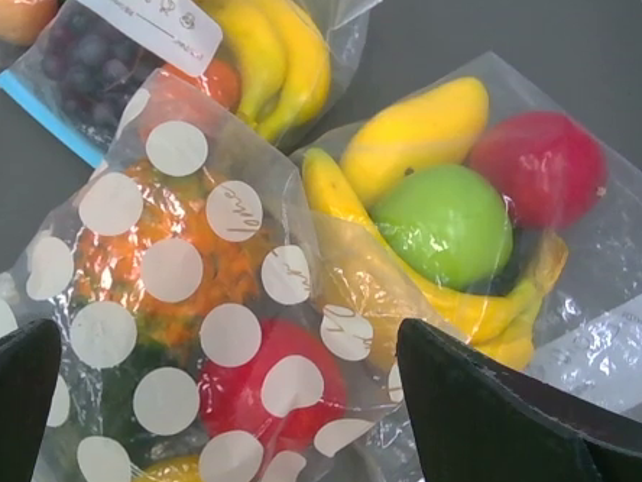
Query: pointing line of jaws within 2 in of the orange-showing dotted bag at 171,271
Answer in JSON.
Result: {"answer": false}
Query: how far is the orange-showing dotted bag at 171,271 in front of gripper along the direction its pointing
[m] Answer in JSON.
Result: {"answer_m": 0.084}
